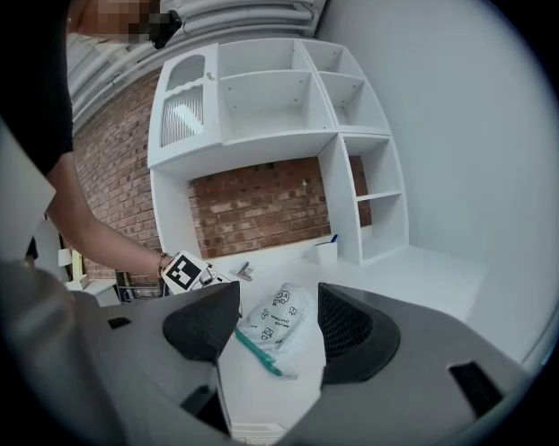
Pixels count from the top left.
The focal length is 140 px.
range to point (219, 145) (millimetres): 386
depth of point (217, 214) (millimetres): 708
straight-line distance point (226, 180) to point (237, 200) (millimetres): 126
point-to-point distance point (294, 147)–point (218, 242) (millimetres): 622
